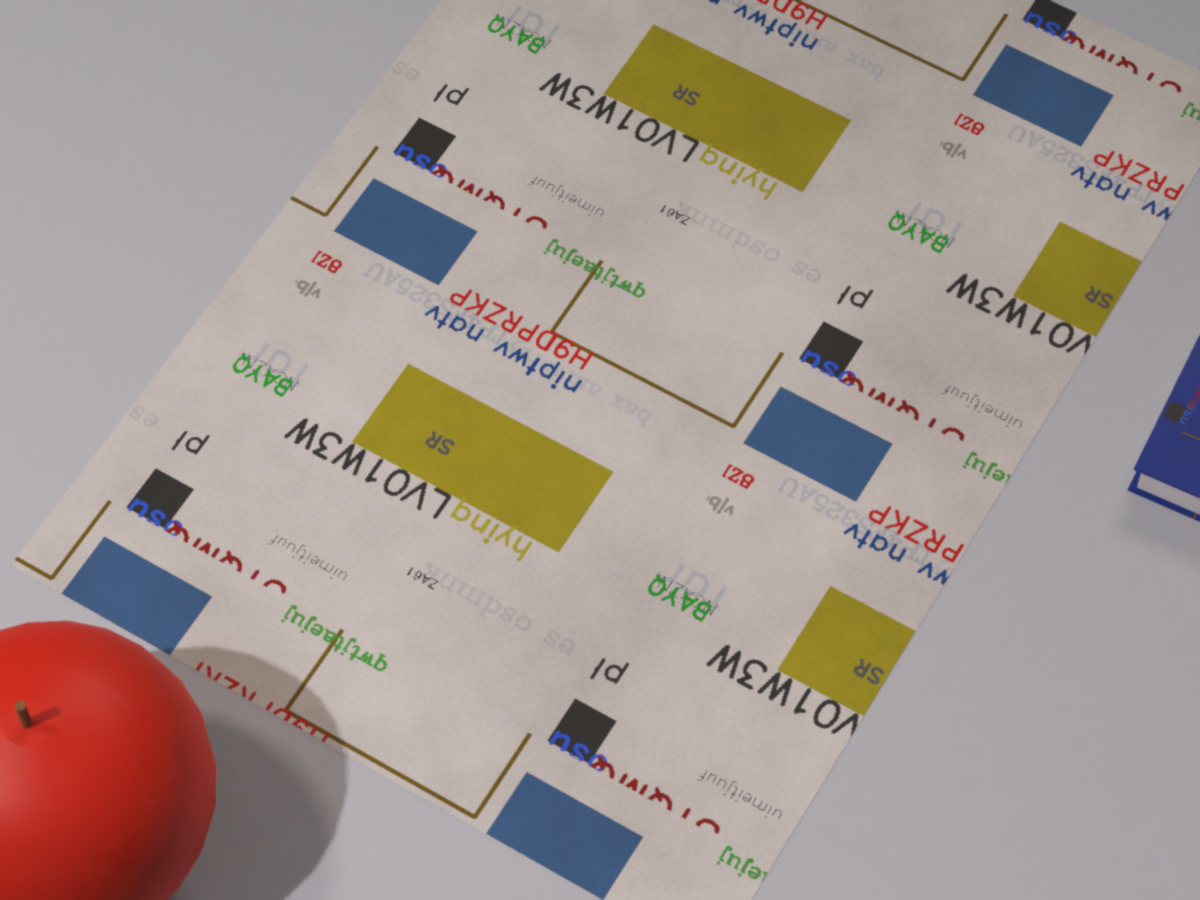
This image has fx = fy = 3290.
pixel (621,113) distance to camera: 36.1 inches
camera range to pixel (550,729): 32.6 inches
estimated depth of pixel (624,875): 31.9 inches
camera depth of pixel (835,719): 32.7 inches
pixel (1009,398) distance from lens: 34.4 inches
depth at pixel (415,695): 32.8 inches
